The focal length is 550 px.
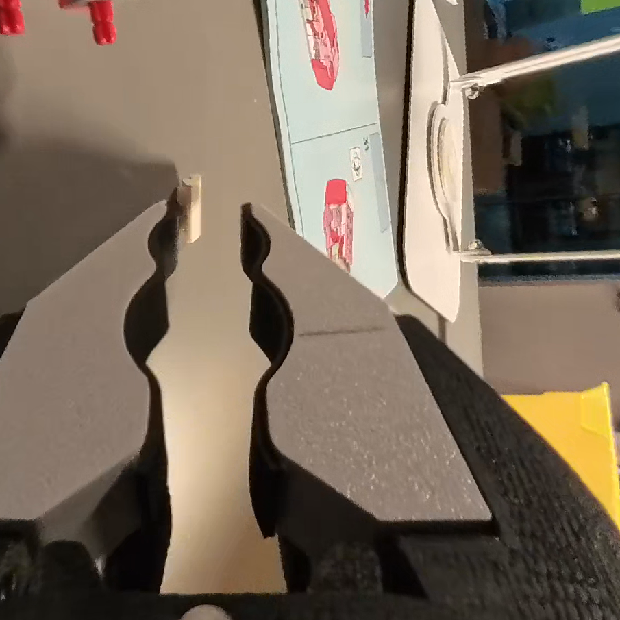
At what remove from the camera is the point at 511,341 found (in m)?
4.063

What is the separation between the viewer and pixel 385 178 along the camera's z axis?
32.2cm

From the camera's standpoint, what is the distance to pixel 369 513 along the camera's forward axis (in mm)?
69

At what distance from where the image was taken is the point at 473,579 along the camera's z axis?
0.215 ft

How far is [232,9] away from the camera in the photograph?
0.177 m

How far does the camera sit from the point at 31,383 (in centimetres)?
7.7
